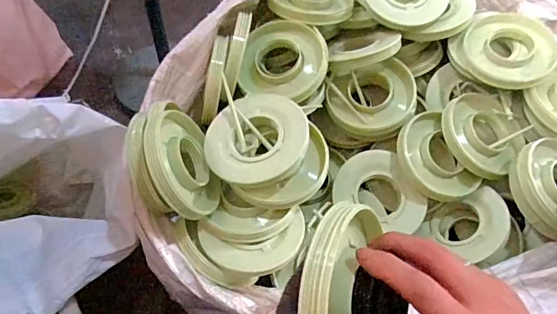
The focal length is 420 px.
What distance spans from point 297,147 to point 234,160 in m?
0.08

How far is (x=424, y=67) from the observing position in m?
0.70

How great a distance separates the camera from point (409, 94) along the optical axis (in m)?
0.64

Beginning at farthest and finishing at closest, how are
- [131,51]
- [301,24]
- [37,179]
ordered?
[131,51]
[37,179]
[301,24]

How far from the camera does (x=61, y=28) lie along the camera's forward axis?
58.05 inches

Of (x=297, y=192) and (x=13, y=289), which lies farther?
(x=13, y=289)

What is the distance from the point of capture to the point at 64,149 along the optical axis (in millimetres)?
1004

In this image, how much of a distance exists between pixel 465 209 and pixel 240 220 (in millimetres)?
352

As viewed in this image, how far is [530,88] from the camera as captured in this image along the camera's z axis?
60.8 centimetres

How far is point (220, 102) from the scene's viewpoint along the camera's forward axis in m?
0.59

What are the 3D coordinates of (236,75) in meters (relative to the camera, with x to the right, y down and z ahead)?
(-0.056, -0.108, 0.561)

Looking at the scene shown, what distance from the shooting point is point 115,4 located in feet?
4.74

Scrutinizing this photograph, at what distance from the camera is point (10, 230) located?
686 millimetres

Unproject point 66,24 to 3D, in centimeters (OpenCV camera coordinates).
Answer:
(-74.0, -46.2, 148.4)

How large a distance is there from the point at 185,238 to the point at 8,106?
28.6 cm

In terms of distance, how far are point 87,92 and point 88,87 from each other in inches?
0.82

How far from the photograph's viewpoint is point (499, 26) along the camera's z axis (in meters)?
0.66

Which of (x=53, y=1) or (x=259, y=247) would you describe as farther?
(x=53, y=1)

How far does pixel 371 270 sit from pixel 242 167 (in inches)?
10.44

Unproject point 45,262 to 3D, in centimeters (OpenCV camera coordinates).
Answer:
(-35.3, 16.0, 64.4)

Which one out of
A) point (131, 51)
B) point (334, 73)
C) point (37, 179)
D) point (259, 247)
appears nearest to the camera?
point (259, 247)

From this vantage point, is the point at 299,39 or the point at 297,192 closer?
the point at 297,192

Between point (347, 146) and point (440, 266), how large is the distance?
0.38 meters
